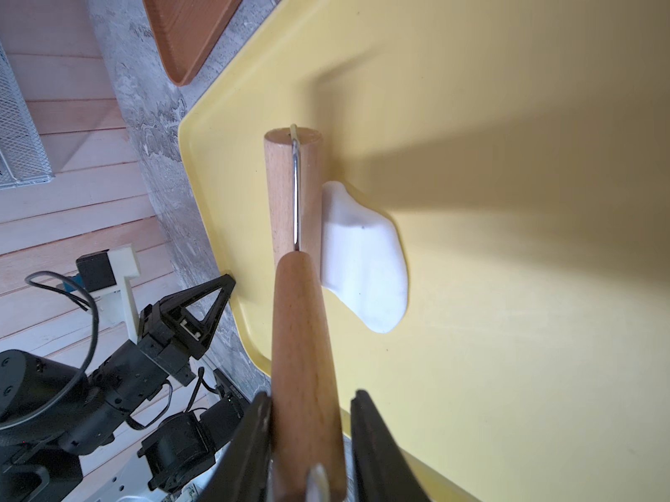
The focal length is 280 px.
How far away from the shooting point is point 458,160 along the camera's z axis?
0.115 metres

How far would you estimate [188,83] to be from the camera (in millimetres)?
241

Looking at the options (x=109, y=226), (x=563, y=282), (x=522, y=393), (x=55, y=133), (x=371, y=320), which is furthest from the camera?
(x=109, y=226)

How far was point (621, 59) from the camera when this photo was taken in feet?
0.262

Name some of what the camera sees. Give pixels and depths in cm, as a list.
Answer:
- dough (364, 260): 16.5 cm
- roller (302, 313): 10.2 cm

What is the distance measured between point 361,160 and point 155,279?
690mm

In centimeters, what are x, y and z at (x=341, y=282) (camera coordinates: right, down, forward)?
(0.3, 1.9, 18.5)

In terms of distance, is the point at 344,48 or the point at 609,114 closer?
the point at 609,114

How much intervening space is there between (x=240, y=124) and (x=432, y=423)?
235 millimetres

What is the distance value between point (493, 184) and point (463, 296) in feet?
0.161

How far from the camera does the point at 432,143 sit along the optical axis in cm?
12.0

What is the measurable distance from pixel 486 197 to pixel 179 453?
1.569 feet

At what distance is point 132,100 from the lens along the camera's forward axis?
406 mm

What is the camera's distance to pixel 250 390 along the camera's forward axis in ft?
1.448

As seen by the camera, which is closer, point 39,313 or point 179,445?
point 179,445

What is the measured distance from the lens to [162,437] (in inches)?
15.46

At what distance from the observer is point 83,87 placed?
0.504 meters

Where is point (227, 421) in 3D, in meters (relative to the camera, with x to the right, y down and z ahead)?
(-0.176, 0.257, 0.446)
